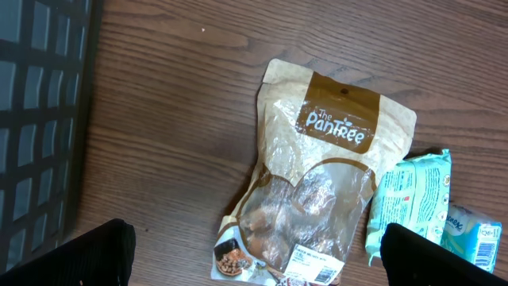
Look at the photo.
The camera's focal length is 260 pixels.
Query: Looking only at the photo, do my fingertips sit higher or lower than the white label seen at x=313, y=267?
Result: Higher.
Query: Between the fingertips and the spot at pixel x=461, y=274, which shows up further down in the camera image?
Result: The spot at pixel x=461, y=274.
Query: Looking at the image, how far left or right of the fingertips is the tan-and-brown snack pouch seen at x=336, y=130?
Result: 7.4 centimetres right.
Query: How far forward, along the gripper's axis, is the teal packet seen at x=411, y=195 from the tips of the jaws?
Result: About 13.5 centimetres.
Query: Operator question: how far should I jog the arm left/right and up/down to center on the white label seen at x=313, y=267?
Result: 5.7 centimetres right, then 14.5 centimetres down.
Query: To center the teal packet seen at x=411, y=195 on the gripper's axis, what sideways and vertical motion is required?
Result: 15.6 centimetres right, then 8.5 centimetres down.
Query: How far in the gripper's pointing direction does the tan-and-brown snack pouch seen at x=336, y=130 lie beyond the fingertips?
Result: About 14.3 centimetres.
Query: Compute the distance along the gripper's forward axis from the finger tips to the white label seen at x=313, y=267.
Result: About 10.0 centimetres.
